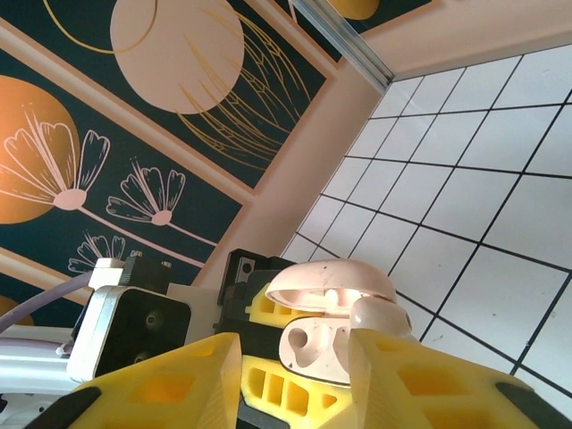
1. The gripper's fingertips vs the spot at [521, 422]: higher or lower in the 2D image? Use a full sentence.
In the 2D image, the gripper's fingertips appear higher than the spot at [521, 422].
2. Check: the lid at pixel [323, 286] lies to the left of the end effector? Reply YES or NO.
NO
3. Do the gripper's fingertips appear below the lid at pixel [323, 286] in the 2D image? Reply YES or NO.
YES.
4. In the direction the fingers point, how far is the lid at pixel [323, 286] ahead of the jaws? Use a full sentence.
The approach-axis offset between the TCP and the lid at pixel [323, 286] is 29mm.
